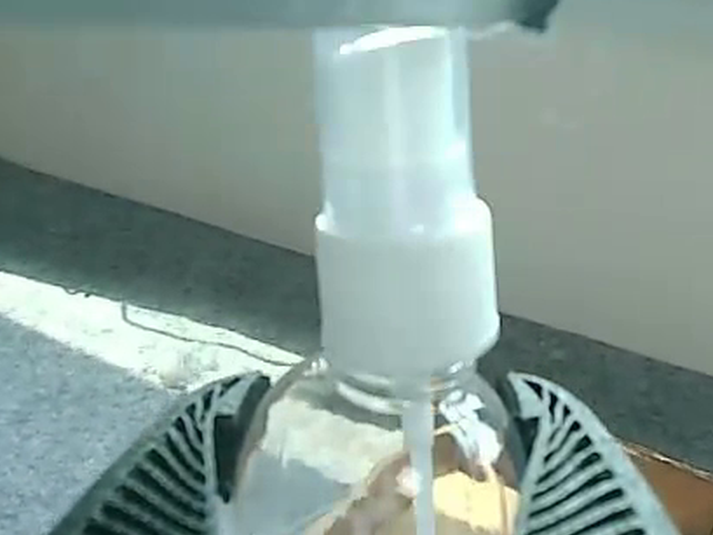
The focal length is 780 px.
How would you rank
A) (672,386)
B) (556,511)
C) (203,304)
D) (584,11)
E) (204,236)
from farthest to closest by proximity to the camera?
(204,236) → (203,304) → (672,386) → (584,11) → (556,511)

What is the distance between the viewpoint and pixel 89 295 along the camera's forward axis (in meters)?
0.541

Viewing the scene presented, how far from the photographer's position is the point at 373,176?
9.6cm

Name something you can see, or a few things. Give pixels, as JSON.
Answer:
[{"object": "clear bottle", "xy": [356, 473]}]

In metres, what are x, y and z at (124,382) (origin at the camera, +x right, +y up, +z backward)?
(-0.132, -0.066, -0.463)

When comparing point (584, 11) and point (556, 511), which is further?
point (584, 11)

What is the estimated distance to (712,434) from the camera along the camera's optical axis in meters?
0.441

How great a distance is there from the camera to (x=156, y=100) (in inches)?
24.30

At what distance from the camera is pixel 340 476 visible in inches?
4.16

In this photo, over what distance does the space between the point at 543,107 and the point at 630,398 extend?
0.184m

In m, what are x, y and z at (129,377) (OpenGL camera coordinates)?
(-0.130, -0.063, -0.467)

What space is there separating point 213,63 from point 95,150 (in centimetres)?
15.6

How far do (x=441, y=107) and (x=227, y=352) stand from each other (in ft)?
1.357

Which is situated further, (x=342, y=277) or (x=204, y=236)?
(x=204, y=236)

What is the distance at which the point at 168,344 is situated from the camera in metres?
0.496

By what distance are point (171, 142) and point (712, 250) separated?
405 millimetres

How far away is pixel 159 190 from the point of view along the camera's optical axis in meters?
0.654

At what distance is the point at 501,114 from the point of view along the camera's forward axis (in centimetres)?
48.7
